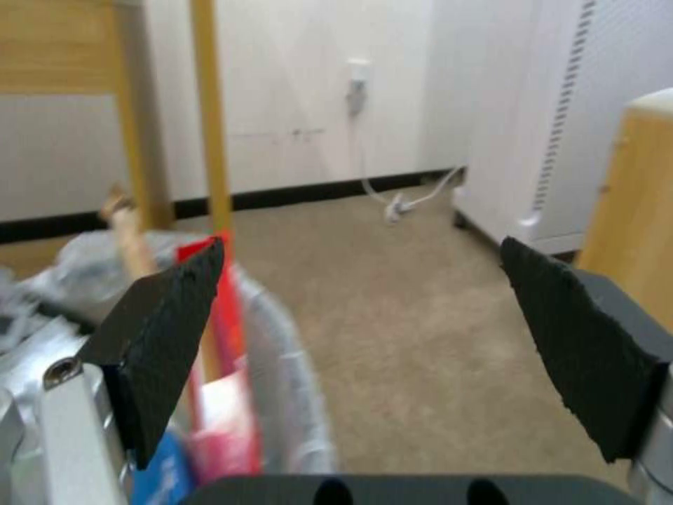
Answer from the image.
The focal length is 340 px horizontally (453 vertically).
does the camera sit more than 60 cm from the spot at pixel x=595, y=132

Yep.

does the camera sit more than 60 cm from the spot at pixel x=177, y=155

Yep.

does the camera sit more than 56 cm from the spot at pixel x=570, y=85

Yep.

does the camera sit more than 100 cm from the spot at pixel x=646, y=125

Nope.

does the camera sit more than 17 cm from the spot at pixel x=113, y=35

Yep.

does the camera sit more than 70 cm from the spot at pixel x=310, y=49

Yep.

